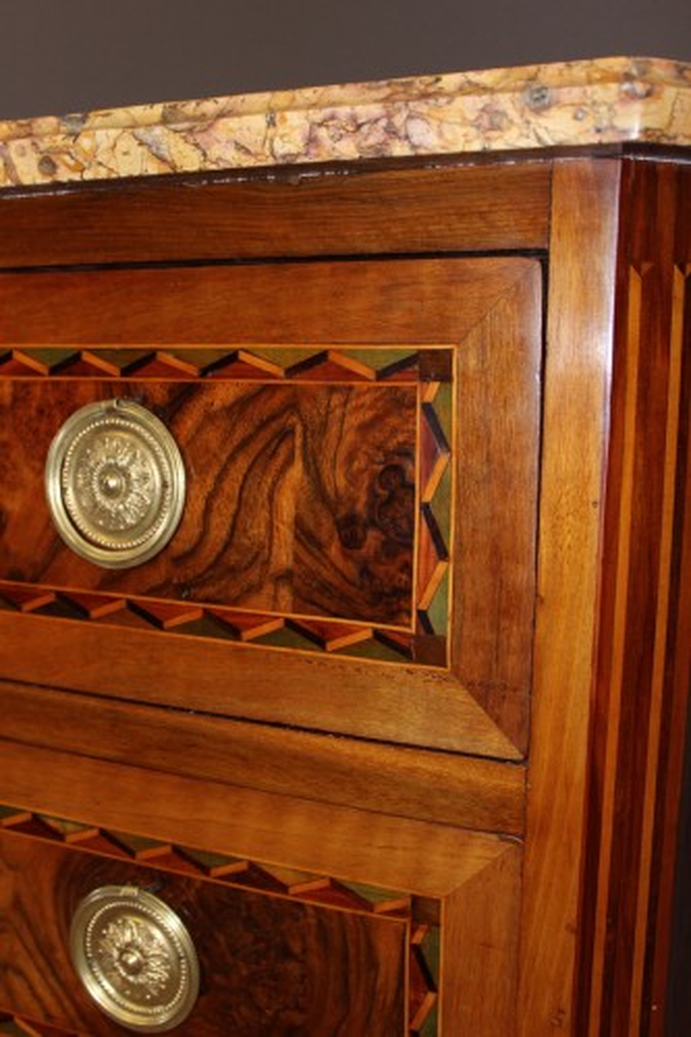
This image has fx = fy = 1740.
[INFO] distance from camera to the ornate brass medallion seen at column 115, row 484: 67.6 cm.
[INFO] distance from camera to the surface at column 270, row 411: 64.8 cm.
[INFO] distance from camera to the surface at column 204, row 341: 65.5 cm.
[INFO] distance from camera to the surface at column 613, row 393: 60.0 cm.
[INFO] distance from camera to the surface at column 320, row 446: 64.1 cm.
[INFO] dist the ornate brass medallion seen at column 115, row 484 to the surface at column 613, row 393: 19.9 cm.
